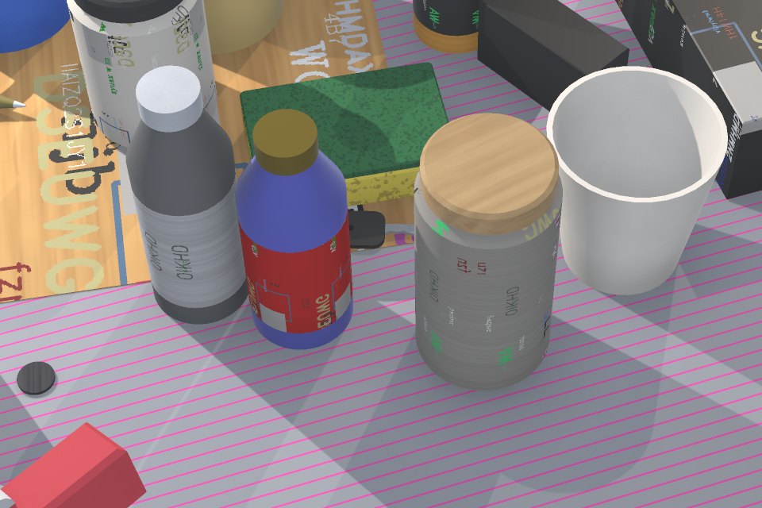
For this image, is the key seen at (372, 229) less than 500 mm away from the camera? (yes/no)
Answer:
no
For this image, is the jar seen at (486, 250) less than 600 mm away from the camera? (yes/no)
Answer:
no
For this image, is the coin seen at (36, 378) less than 2200 mm away from the camera? (yes/no)
Answer:
yes
For this image, is the bottle seen at (186, 200) less than 600 mm away from the camera? (yes/no)
Answer:
no
For this image, is the point at (313, 397) less than 2000 mm away from the camera? (yes/no)
Answer:
yes
For this image, is the point at (639, 196) less than 440 mm away from the camera? (yes/no)
Answer:
no
